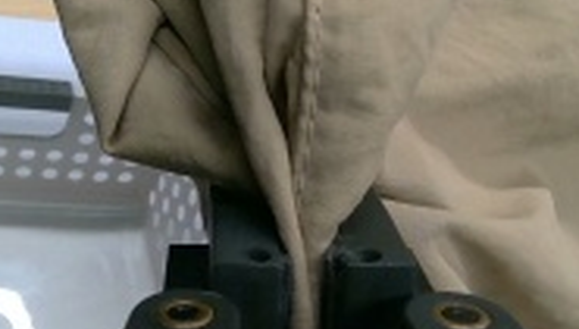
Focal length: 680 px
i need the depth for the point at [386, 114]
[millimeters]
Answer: 95
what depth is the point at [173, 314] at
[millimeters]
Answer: 76
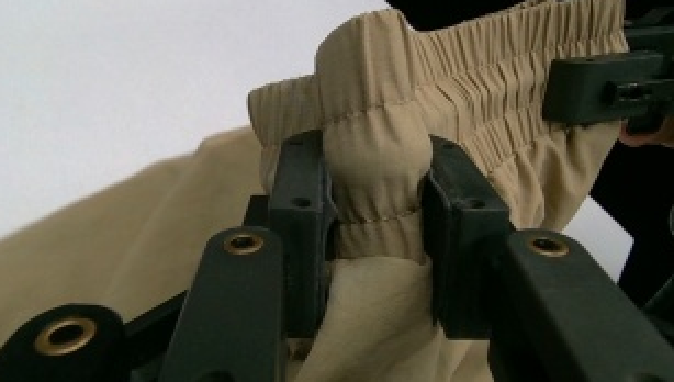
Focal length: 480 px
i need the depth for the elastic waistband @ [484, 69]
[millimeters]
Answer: 161
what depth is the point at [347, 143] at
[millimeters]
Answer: 97
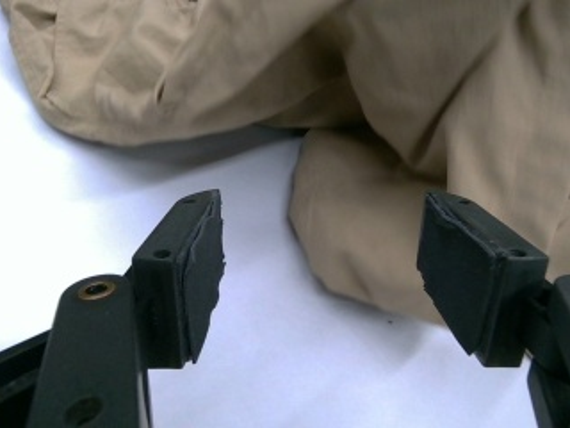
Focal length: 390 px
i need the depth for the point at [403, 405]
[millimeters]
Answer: 192
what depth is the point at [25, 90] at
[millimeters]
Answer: 261
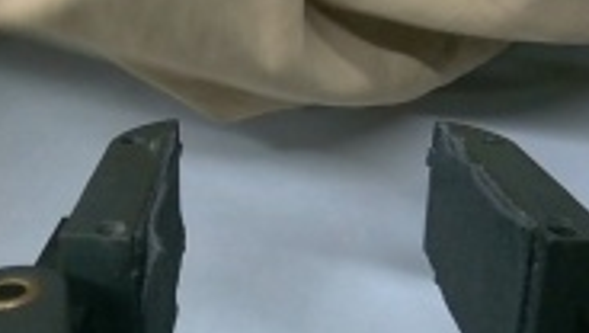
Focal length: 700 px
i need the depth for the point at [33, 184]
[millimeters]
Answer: 198
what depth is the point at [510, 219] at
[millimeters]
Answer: 77
